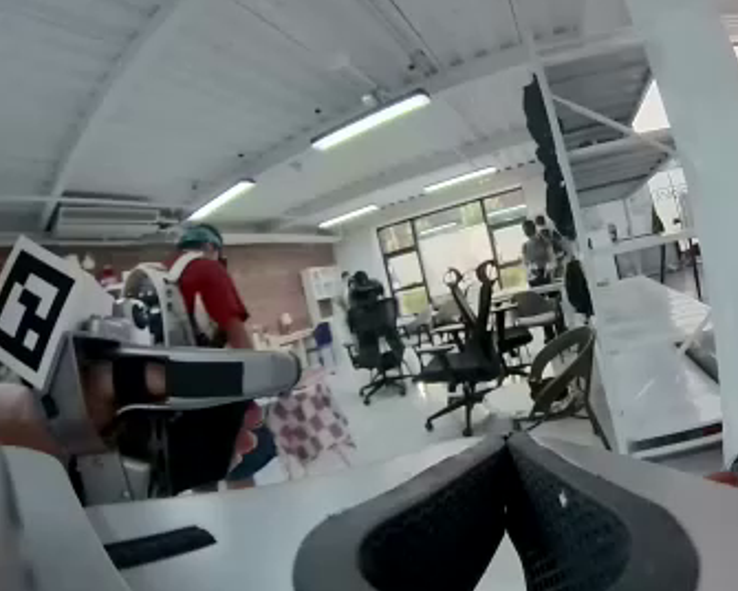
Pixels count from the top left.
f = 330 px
Question: Between the spot at (x=655, y=422) and the spot at (x=532, y=415), what's the distance? Give it in feet.
Answer: 1.9

Question: The spot at (x=311, y=98) and the spot at (x=655, y=422): which is further from the camera?
Answer: spot at (x=311, y=98)

Question: Give me the range from the camera to the spot at (x=338, y=76). Give it in feet.
Answer: 8.3

Question: Is the spot at (x=221, y=179) set back farther from the camera than the spot at (x=532, y=415)?
Answer: Yes

Question: What's the camera's distance to the spot at (x=362, y=360)? Give it in feet.
Answer: 11.0

Question: what's the real distance the spot at (x=311, y=98) to the spot at (x=221, y=179)
Give it in feet.
Answer: 6.2

Question: please estimate depth for the spot at (x=543, y=67)
Give it in feet.
Answer: 3.3

Question: I need the actual distance from the spot at (x=543, y=67) to the spot at (x=362, y=360), not the on-screen one. Give it in feet.
Answer: 9.5

